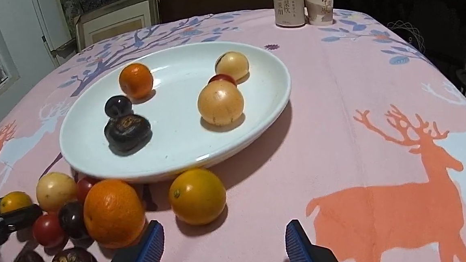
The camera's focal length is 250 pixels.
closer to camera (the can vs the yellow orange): The yellow orange.
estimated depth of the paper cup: 41.4 cm.
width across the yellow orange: 3.6 cm.
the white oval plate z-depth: 21.5 cm.
